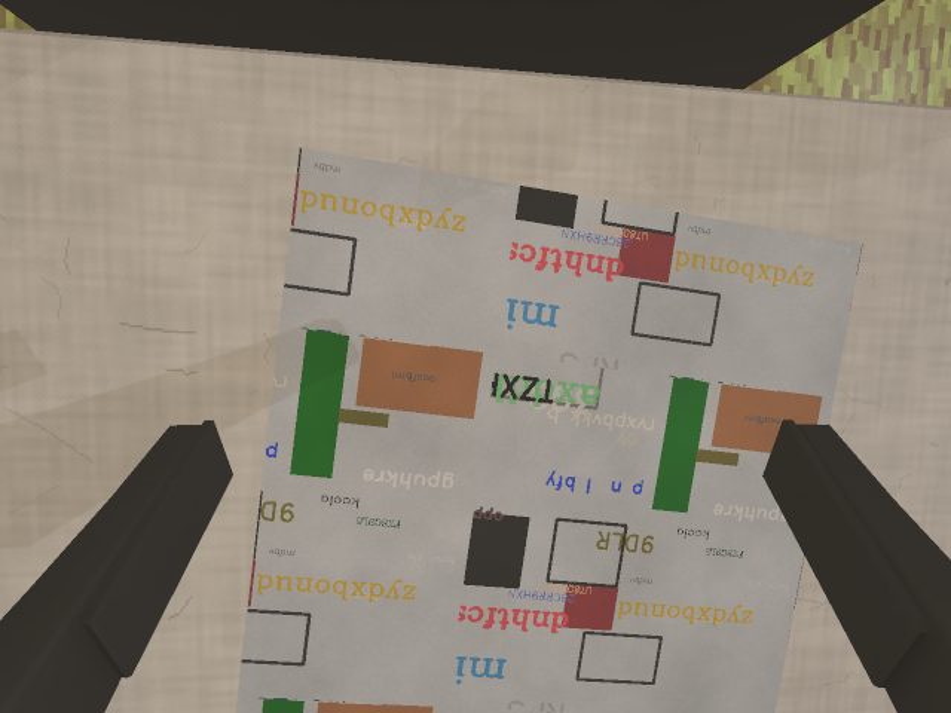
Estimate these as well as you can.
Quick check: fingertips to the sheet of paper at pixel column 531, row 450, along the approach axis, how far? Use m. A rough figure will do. ~0.07 m.
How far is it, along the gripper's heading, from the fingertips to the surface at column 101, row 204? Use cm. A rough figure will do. ~10 cm.
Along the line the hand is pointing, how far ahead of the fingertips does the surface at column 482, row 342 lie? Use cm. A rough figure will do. ~9 cm.
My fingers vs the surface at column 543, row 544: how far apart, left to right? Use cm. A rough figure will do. Right by 2 cm.
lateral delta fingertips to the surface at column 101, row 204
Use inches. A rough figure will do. Left by 5 in.
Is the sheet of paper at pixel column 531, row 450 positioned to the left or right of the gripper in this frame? Right.
